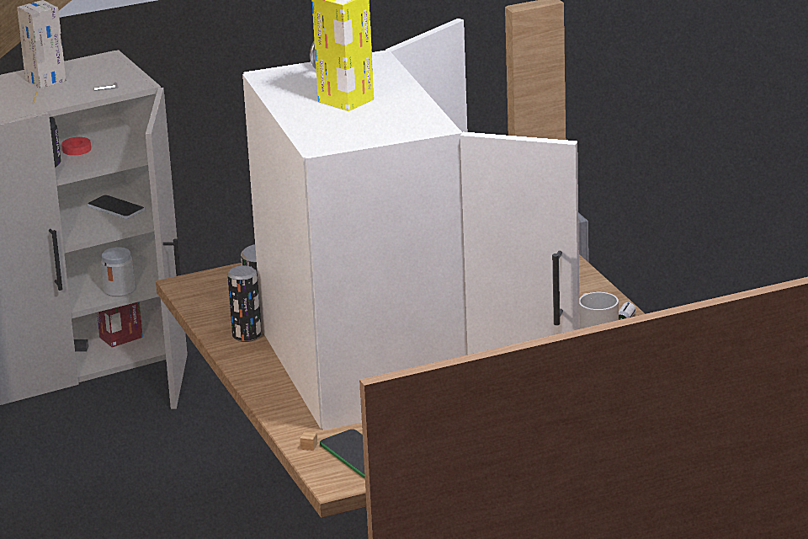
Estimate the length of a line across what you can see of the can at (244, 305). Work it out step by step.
Physical size ≈ 14.0 cm
Opposite edges: (241, 266), (247, 341)
Size in pixels = √((247 - 241)² + (341 - 266)²) = 75 px
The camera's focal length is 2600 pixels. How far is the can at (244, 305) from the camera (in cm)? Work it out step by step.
Distance = focal length × physical size / size in pixels = 2600 × 14.0 / 75 = 485.3 cm
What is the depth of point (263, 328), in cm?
478.1
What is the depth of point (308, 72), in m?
4.576
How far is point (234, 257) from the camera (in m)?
7.120
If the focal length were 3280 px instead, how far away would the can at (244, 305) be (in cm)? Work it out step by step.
Distance = focal length × physical size / size in pixels = 3280 × 14.0 / 75 = 612.3 cm
